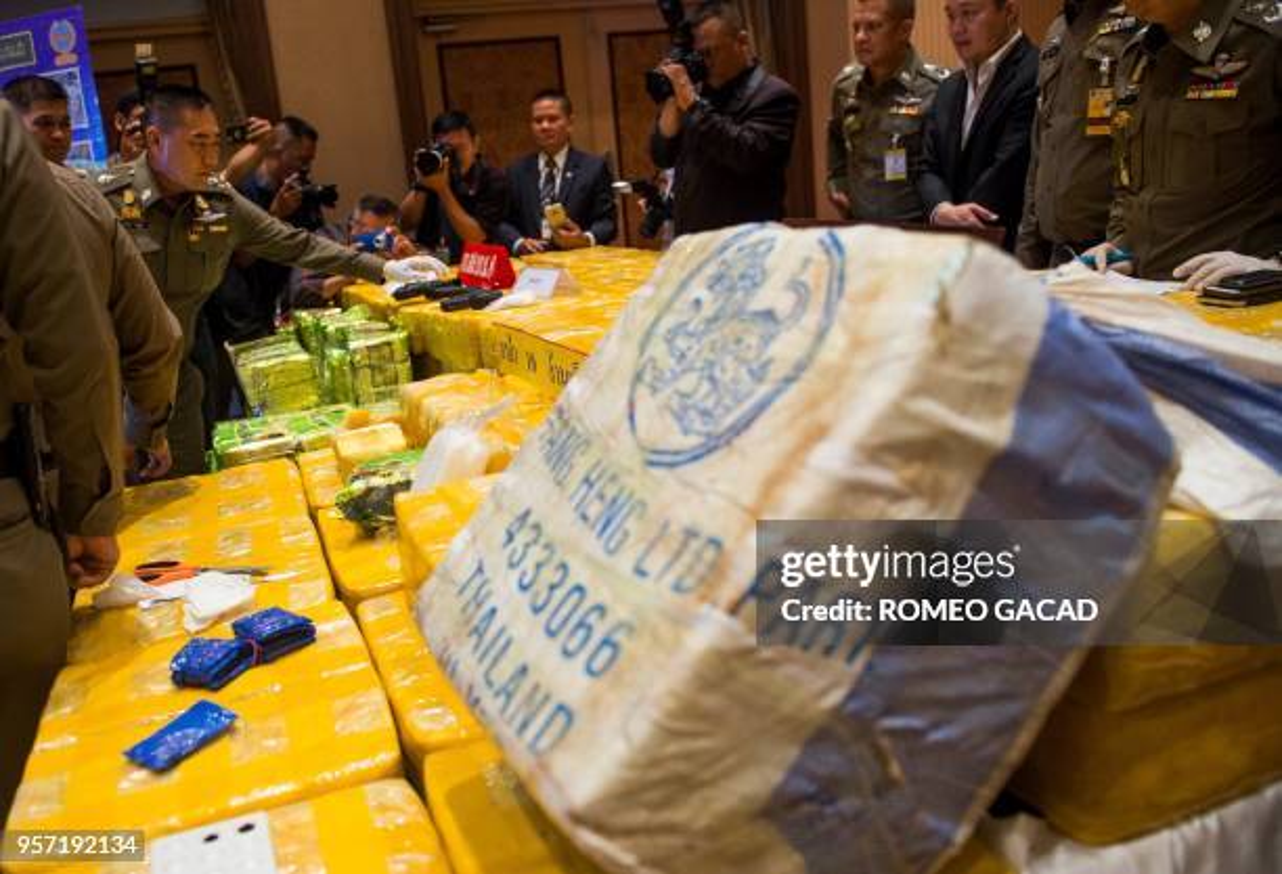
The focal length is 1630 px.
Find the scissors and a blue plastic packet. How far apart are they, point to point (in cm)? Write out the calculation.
Scissors: at (187, 571), depth: about 239.5 cm
Blue plastic packet: at (181, 736), depth: about 188.2 cm
Offset in the image plane: about 20.1 cm
Depth offset = 239.5 - 188.2 = 51.3 cm
Distance = sqrt(offset in the image plane^2 + depth offset^2) = sqrt(20.1^2 + 51.3^2) = 55.1 cm
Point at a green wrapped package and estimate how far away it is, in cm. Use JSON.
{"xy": [275, 434], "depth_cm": 323.5}
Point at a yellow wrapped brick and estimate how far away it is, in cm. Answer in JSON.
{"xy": [206, 550], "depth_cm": 251.4}
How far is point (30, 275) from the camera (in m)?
2.152
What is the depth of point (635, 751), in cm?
142.4
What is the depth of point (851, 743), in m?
1.443
